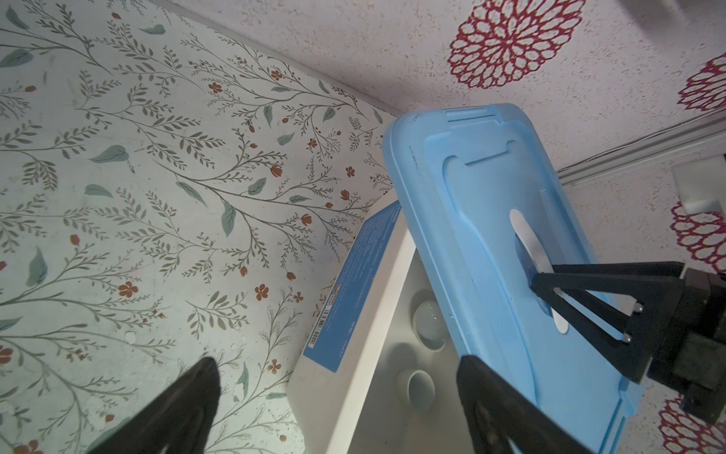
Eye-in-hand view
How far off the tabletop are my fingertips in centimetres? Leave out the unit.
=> 22.9
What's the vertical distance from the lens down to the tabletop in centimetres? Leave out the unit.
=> 32.4
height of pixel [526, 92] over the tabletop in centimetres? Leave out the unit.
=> 12.2
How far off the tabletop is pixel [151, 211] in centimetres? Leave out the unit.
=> 0.0
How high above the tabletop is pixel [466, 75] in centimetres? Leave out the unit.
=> 9.3
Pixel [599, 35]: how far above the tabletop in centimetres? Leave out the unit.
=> 23.1
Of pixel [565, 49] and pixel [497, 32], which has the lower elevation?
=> pixel [497, 32]
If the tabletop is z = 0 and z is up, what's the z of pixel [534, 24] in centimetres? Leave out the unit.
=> 19.6
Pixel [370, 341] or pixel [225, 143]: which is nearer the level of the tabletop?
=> pixel [225, 143]
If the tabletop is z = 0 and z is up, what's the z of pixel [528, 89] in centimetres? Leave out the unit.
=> 12.8
